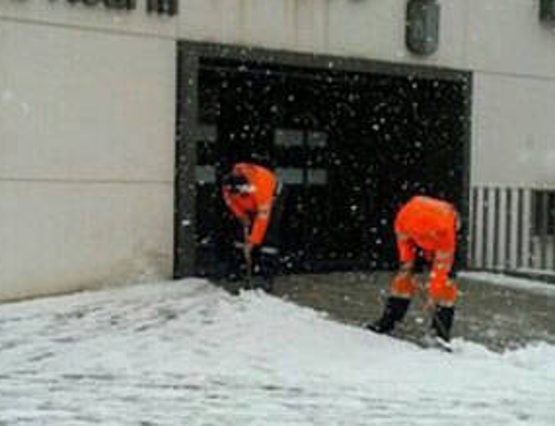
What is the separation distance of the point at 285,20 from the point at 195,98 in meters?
1.66

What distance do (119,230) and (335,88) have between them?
5186 mm

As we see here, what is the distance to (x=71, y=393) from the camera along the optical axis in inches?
377

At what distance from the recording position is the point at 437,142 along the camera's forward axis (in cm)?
1760

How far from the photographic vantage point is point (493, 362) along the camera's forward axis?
11203 millimetres

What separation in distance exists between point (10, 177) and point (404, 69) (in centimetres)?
577

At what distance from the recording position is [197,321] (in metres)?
12.3

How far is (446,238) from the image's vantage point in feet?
37.8

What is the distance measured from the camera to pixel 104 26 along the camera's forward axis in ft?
45.1

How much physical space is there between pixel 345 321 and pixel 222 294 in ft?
4.98

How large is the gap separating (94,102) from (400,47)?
466cm

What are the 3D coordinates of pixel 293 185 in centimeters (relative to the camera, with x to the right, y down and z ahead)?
(21, -38, 1825)

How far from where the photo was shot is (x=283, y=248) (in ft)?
60.0

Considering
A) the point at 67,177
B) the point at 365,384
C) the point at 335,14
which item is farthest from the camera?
the point at 335,14

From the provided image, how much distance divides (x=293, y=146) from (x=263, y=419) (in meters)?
9.69

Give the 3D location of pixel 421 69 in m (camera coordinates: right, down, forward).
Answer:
(1.83, -1.84, 16.87)

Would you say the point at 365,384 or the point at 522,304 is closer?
the point at 365,384

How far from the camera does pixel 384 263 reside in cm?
1803

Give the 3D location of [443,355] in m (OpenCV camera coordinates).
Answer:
(1.41, 1.21, 11.35)

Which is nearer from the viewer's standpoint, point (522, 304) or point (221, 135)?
point (522, 304)

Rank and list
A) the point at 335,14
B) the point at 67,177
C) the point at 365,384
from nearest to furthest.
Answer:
the point at 365,384 < the point at 67,177 < the point at 335,14

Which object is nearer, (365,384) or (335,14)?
(365,384)

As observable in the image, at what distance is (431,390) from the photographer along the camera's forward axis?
10.1 m
